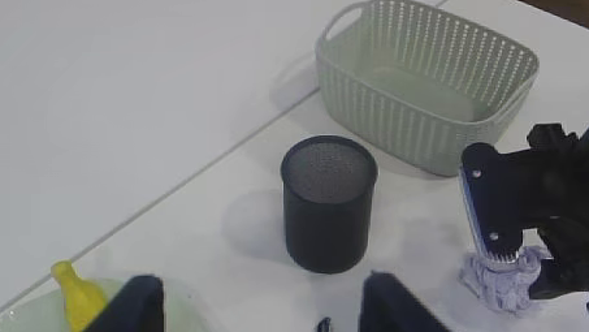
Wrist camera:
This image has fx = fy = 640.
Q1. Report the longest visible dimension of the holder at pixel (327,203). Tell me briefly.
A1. 12.8 cm or so.

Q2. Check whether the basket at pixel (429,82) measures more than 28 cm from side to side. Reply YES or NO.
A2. NO

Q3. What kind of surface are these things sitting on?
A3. They are on a plain white surface.

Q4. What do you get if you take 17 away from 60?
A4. It's 43.

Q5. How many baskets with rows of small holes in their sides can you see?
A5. There is one basket like that.

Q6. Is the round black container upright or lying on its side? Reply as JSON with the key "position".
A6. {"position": "upright"}

